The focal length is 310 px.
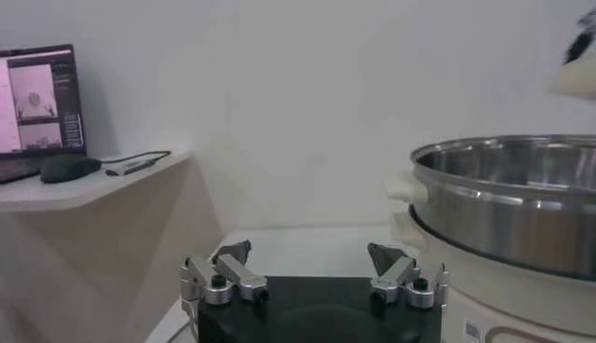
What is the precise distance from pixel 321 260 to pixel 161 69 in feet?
1.821

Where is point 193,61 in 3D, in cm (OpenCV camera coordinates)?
(-24.0, -25.0, 69.0)

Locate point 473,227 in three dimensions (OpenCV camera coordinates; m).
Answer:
(0.160, 0.050, 0.280)

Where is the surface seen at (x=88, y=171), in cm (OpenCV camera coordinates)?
(-38.2, -0.2, 54.8)

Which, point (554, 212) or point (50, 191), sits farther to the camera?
point (50, 191)

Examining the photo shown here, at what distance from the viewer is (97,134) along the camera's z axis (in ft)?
2.485

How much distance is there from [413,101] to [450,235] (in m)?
0.421

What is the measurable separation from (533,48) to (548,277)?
1.838ft

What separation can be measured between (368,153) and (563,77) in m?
0.360

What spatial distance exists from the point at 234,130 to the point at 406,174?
44.7cm

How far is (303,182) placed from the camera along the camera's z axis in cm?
72.1

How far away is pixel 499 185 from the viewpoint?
25.5cm

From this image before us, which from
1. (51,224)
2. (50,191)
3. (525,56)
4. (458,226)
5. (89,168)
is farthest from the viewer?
(51,224)

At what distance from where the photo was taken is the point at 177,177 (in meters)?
0.756

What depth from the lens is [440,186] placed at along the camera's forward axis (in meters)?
0.307

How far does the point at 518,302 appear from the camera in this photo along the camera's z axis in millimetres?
265

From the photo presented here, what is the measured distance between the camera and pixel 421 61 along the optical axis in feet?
2.086

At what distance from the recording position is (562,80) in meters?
0.390

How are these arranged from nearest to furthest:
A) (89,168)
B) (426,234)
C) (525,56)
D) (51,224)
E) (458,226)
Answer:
(458,226) < (426,234) < (89,168) < (525,56) < (51,224)

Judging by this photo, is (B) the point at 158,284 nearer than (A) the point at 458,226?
No

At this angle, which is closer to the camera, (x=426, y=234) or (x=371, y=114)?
(x=426, y=234)

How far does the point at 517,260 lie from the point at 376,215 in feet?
1.517

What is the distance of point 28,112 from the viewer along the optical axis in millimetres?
733
